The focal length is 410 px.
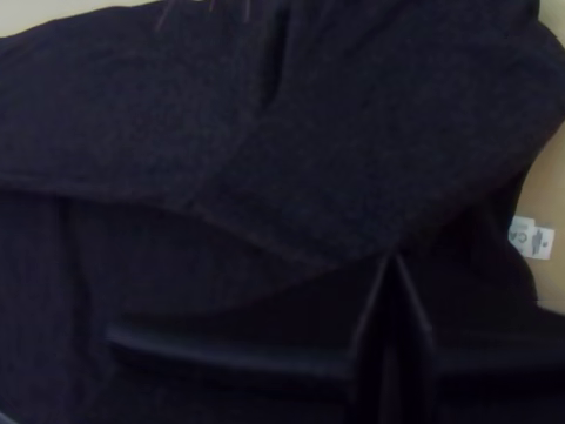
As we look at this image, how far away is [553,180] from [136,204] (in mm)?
230

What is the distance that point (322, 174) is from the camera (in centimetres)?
19.7

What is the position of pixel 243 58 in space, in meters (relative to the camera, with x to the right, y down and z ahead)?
(-0.027, -0.092, 0.235)

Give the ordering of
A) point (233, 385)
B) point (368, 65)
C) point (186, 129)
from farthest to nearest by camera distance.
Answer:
point (186, 129) > point (368, 65) > point (233, 385)

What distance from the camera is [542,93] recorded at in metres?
0.167

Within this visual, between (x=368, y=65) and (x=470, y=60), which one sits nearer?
(x=470, y=60)

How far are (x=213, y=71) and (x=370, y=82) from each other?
10.3cm

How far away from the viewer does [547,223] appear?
16.5cm

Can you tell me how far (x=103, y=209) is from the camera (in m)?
0.236

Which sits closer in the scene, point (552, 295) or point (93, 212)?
point (552, 295)

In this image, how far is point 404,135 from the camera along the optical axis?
18.9 centimetres

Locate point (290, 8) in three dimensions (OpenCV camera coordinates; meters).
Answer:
(0.000, -0.126, 0.233)

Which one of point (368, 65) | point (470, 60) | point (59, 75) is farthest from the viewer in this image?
point (59, 75)

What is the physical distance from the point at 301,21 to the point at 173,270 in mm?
161

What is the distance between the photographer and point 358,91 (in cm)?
20.5

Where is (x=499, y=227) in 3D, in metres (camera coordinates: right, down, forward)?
(0.096, 0.009, 0.163)

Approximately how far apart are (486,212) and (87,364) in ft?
0.765

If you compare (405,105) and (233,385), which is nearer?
(233,385)

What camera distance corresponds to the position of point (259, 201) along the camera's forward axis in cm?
20.2

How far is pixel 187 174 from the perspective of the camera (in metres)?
0.223

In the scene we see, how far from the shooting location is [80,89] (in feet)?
0.922

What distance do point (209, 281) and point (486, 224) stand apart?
134 millimetres

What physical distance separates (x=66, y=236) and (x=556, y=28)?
0.346 metres
